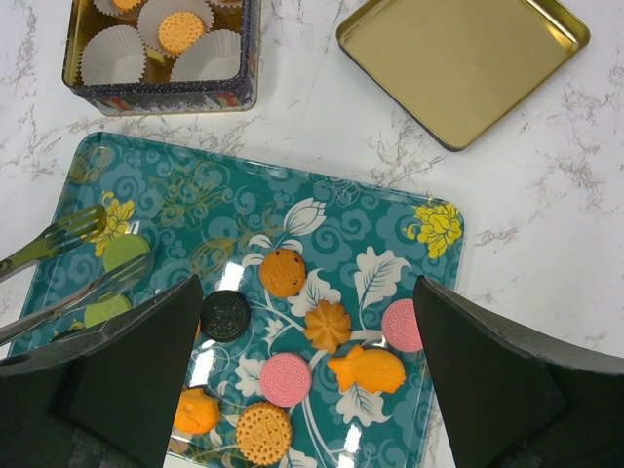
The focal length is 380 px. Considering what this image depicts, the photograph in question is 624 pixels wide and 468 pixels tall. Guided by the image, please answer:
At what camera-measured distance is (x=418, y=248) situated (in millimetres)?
338

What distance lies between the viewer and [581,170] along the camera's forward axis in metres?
0.340

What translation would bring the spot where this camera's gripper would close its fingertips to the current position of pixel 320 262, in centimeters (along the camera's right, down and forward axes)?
(1.1, 0.4, 19.5)

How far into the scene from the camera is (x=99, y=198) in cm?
37.6

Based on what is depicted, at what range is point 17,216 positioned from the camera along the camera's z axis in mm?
386

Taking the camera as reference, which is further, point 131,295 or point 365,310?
point 131,295

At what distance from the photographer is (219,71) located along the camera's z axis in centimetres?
38.3

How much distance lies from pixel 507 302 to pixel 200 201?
0.961 ft

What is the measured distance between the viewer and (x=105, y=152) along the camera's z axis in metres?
0.385

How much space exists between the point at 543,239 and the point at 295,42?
303 mm

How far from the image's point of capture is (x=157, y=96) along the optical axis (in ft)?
1.152

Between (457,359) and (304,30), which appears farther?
(304,30)

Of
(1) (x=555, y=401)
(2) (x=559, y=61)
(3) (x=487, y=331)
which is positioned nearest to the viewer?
(1) (x=555, y=401)

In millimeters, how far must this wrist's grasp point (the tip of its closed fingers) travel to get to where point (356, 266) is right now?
197

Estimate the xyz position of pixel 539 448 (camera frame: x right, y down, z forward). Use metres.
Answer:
(0.042, 0.039, 0.070)

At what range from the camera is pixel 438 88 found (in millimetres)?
363

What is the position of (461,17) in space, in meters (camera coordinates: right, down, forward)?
(0.150, -0.216, 0.373)

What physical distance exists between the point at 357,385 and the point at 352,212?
0.152 meters

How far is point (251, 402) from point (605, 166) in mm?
379

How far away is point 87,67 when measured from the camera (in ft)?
1.214

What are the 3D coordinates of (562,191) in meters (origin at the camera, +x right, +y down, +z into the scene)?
(0.226, -0.039, 0.338)

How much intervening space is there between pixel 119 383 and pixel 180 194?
302mm

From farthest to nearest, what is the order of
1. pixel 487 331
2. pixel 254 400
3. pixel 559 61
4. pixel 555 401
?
pixel 559 61 > pixel 254 400 > pixel 487 331 > pixel 555 401

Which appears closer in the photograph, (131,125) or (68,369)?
(68,369)

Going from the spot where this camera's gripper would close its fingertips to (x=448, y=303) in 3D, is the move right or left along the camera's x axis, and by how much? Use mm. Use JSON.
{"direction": "right", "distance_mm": 43}

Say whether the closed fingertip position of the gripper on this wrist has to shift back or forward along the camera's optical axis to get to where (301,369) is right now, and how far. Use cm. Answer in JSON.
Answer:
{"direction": "forward", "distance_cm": 17.5}

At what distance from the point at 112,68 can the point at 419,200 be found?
1.111 ft
